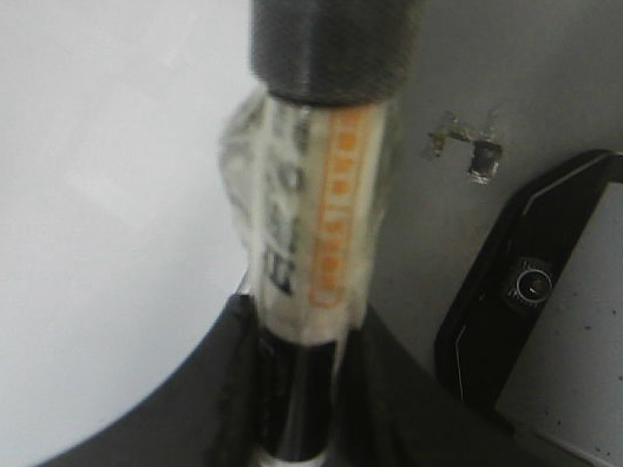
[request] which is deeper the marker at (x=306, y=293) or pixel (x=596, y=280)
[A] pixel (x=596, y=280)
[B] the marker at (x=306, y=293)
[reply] [A]
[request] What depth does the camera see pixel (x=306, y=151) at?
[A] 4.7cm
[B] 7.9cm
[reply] [B]
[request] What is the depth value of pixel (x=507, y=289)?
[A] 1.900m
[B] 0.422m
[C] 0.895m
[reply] [C]
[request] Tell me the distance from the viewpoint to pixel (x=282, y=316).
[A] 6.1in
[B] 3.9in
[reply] [B]
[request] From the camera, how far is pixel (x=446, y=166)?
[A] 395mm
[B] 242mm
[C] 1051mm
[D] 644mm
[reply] [C]
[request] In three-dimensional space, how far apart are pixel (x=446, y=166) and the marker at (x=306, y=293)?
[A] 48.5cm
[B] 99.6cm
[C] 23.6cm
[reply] [B]
